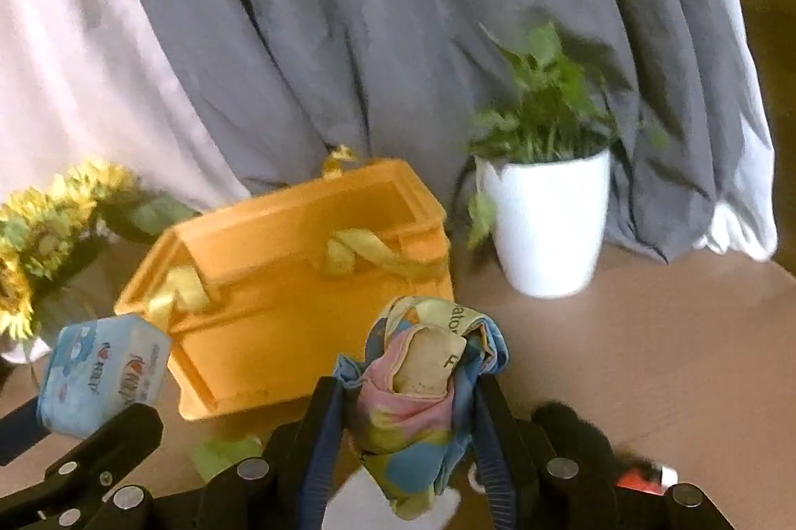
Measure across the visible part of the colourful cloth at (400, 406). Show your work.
Real span ≈ 5.3 cm
Endpoints: (370, 473), (449, 301)
Span in pixels = √((449 − 370)² + (473 − 301)²) = 189 px
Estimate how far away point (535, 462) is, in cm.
7.9
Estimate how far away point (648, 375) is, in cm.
31.9
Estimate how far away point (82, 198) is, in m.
0.353
